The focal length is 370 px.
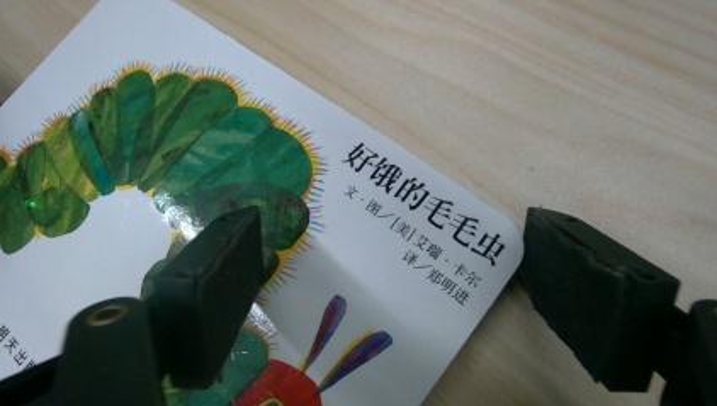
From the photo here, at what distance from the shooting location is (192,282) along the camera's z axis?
61 millimetres

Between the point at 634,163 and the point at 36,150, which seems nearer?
the point at 634,163

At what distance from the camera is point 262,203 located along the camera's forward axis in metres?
0.124

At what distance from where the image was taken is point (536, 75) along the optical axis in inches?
4.84

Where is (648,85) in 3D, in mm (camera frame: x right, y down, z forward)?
(91, -37, 115)

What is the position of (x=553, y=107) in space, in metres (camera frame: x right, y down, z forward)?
(0.063, -0.031, 0.119)

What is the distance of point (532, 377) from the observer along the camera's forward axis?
100mm

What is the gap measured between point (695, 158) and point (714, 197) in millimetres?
12

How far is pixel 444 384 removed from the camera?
10.3 centimetres

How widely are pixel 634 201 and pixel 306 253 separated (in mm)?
99

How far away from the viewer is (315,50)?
0.142m

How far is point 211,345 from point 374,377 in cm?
5.7

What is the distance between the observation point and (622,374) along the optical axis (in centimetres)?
6.2

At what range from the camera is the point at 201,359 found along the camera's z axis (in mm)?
64

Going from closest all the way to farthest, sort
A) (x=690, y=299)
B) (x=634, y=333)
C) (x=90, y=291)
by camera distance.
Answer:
1. (x=634, y=333)
2. (x=690, y=299)
3. (x=90, y=291)

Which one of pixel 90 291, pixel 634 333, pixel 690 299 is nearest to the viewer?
pixel 634 333

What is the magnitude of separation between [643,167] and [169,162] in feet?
0.504

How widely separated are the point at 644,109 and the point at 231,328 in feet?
0.435

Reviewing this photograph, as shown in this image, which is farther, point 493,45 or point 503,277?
point 493,45

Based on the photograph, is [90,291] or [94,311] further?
[90,291]

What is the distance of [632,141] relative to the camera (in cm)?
11.2

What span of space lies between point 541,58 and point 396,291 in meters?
0.092

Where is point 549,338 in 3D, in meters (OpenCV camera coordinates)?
(0.053, 0.038, 0.102)
